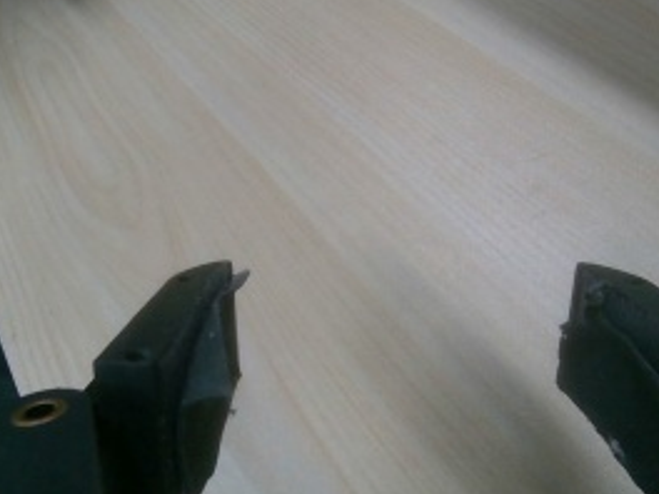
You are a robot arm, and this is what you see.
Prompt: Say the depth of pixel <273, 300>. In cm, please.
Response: 16.6

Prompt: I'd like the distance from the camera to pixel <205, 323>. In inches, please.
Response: 3.2

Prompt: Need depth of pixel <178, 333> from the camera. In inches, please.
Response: 2.9

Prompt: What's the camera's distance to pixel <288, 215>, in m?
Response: 0.178

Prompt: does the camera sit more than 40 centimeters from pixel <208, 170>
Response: No

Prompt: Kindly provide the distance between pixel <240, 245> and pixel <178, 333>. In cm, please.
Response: 10.5

